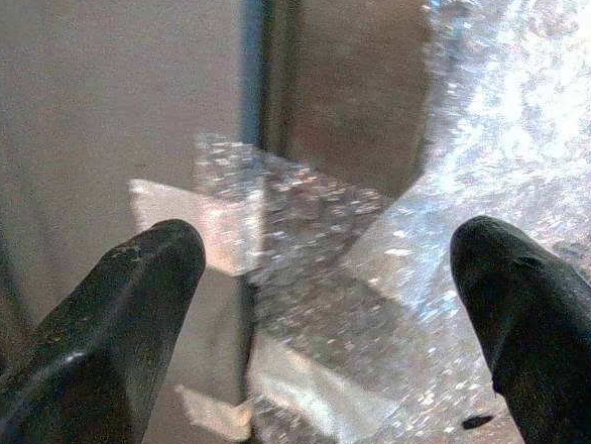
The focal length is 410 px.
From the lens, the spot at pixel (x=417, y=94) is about 12.0 centimetres away.
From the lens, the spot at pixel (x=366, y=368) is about 16.8 centimetres away.
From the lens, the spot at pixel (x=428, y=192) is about 12.8 centimetres away.
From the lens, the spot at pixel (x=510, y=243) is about 8.3 centimetres away.
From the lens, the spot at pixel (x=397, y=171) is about 13.2 centimetres away.
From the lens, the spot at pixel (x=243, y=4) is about 13.0 centimetres away.
